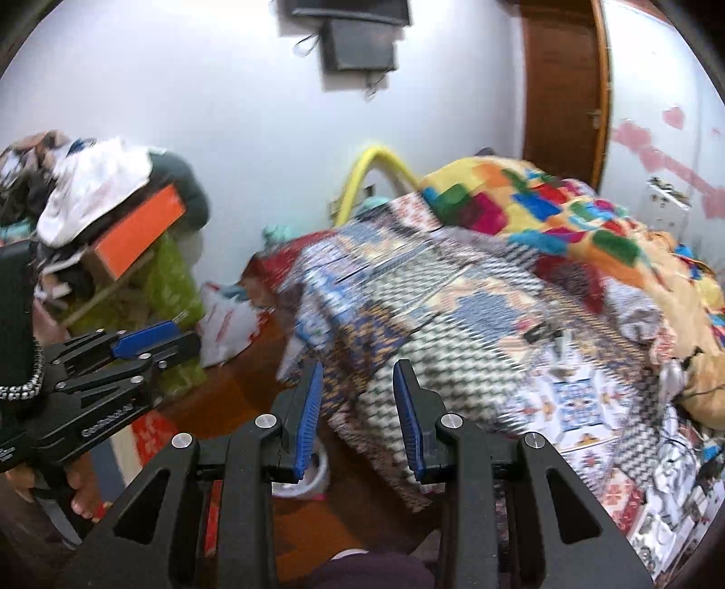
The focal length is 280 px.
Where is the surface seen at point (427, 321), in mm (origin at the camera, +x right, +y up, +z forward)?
(129, -37, 476)

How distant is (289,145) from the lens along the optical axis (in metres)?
1.104

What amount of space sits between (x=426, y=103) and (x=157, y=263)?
1.693 meters

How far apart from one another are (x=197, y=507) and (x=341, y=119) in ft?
4.806

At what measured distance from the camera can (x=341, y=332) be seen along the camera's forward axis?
492mm

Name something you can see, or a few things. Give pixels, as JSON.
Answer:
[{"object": "bin", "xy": [313, 476]}]

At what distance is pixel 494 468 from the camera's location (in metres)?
0.064

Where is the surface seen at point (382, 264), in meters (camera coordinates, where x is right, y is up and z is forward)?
(0.059, 0.073, 0.573)

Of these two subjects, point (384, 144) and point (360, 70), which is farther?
point (384, 144)

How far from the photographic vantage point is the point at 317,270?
0.545 metres

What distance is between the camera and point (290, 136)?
1079 mm

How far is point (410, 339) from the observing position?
1.480ft

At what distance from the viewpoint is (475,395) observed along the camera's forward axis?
35.8cm

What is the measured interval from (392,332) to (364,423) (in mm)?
168

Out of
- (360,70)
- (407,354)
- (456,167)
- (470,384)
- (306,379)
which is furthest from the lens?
(360,70)

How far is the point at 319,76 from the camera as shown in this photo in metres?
0.976

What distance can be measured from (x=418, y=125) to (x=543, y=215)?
1152 millimetres

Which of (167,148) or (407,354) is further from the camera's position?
(167,148)
